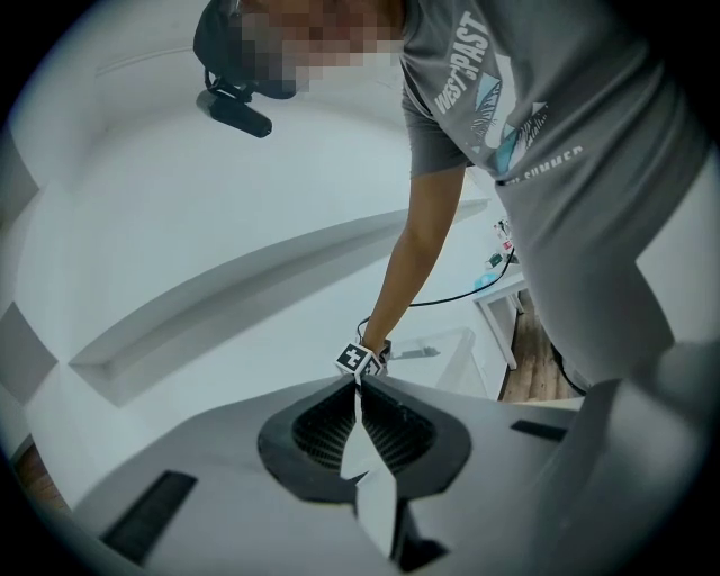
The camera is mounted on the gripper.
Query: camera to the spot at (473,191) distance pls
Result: 2161mm
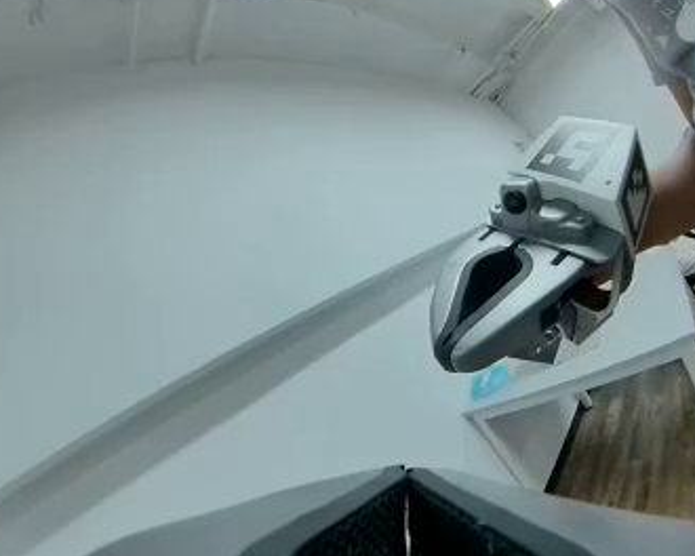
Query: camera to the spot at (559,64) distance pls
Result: 2881mm
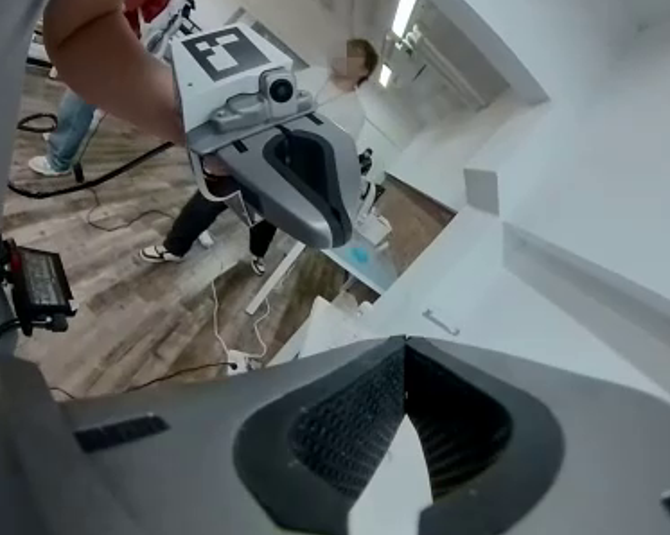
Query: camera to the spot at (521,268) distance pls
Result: 974mm
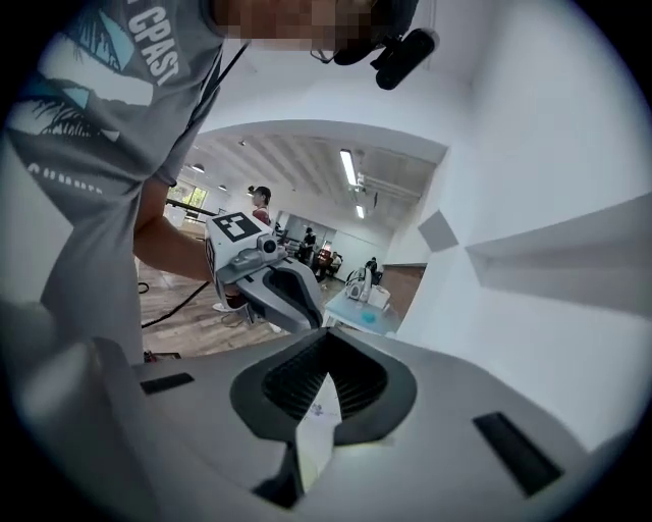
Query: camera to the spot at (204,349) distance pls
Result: 1011mm
